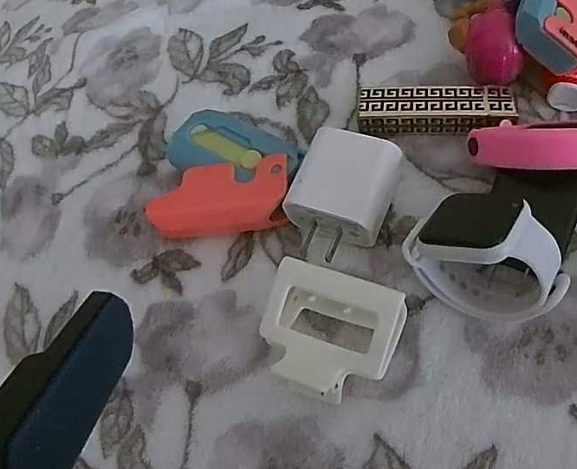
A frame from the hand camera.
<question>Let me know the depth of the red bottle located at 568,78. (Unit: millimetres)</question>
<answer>229mm</answer>
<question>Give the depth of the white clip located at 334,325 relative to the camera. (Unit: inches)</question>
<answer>8.9in</answer>
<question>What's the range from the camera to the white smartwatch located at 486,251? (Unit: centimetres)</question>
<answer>17.4cm</answer>
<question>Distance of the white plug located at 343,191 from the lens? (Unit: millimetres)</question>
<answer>225mm</answer>
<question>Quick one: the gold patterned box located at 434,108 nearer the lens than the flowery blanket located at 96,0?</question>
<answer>yes</answer>
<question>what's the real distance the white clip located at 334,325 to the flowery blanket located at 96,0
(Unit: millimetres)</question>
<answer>328mm</answer>
